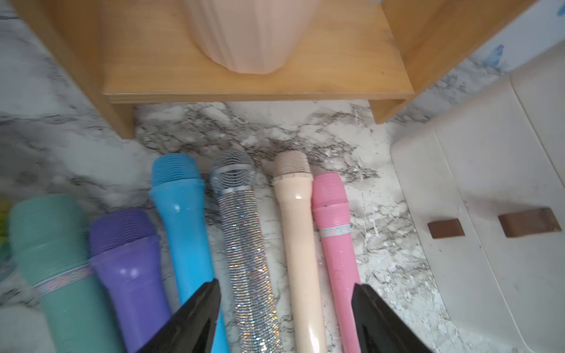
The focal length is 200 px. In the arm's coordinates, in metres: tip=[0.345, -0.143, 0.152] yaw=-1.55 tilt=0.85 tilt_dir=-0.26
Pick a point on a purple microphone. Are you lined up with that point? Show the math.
Purple microphone: pixel (128, 268)
Going straight down, the gripper lands at: (252, 273)
Offset right in the picture ~ -0.101 m
Offset up in the picture ~ 0.007 m
Picture right, in the arm's axes = (cos(yaw), sin(yaw)) = (cos(-1.55), sin(-1.55)) = (0.021, -1.000)
Picture up, in the arm's axes = (-sin(yaw), cos(yaw)) = (1.000, 0.021)
Move = offset right * picture right + offset up * picture up = -0.101 * (0.021, -1.000) + 0.007 * (1.000, 0.021) = (0.005, 0.101) m
Goal = tip + move = (0.345, -0.143) + (0.005, 0.101) = (0.350, -0.042) m
Length of the move = sqrt(0.005**2 + 0.101**2) = 0.101 m
Lined up (within 0.02 m)? 0.101 >= 0.02, so no
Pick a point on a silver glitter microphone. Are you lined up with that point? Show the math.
Silver glitter microphone: pixel (244, 244)
Going straight down, the gripper lands at: (252, 273)
Offset right in the picture ~ -0.008 m
Offset up in the picture ~ 0.025 m
Picture right, in the arm's axes = (cos(yaw), sin(yaw)) = (cos(-1.55), sin(-1.55)) = (0.021, -1.000)
Picture up, in the arm's axes = (-sin(yaw), cos(yaw)) = (1.000, 0.021)
Move = offset right * picture right + offset up * picture up = -0.008 * (0.021, -1.000) + 0.025 * (1.000, 0.021) = (0.025, 0.009) m
Goal = tip + move = (0.345, -0.143) + (0.025, 0.009) = (0.370, -0.134) m
Length of the move = sqrt(0.025**2 + 0.009**2) = 0.027 m
Lined up (within 0.02 m)? 0.027 >= 0.02, so no
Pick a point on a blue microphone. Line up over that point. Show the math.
Blue microphone: pixel (183, 229)
Going straight down, the gripper lands at: (252, 273)
Offset right in the picture ~ -0.066 m
Offset up in the picture ~ 0.037 m
Picture right, in the arm's axes = (cos(yaw), sin(yaw)) = (cos(-1.55), sin(-1.55)) = (0.021, -1.000)
Picture up, in the arm's axes = (-sin(yaw), cos(yaw)) = (1.000, 0.021)
Move = offset right * picture right + offset up * picture up = -0.066 * (0.021, -1.000) + 0.037 * (1.000, 0.021) = (0.036, 0.067) m
Goal = tip + move = (0.345, -0.143) + (0.036, 0.067) = (0.381, -0.076) m
Length of the move = sqrt(0.036**2 + 0.067**2) = 0.076 m
Lined up already (within 0.02 m)? 0.076 >= 0.02, so no
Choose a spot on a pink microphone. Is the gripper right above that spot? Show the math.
Pink microphone: pixel (335, 238)
Going straight down, the gripper lands at: (252, 273)
Offset right in the picture ~ 0.093 m
Offset up in the picture ~ 0.031 m
Picture right, in the arm's axes = (cos(yaw), sin(yaw)) = (cos(-1.55), sin(-1.55)) = (0.021, -1.000)
Picture up, in the arm's axes = (-sin(yaw), cos(yaw)) = (1.000, 0.021)
Move = offset right * picture right + offset up * picture up = 0.093 * (0.021, -1.000) + 0.031 * (1.000, 0.021) = (0.033, -0.092) m
Goal = tip + move = (0.345, -0.143) + (0.033, -0.092) = (0.378, -0.235) m
Length of the move = sqrt(0.033**2 + (-0.092)**2) = 0.098 m
Lined up (within 0.02 m)? 0.098 >= 0.02, so no
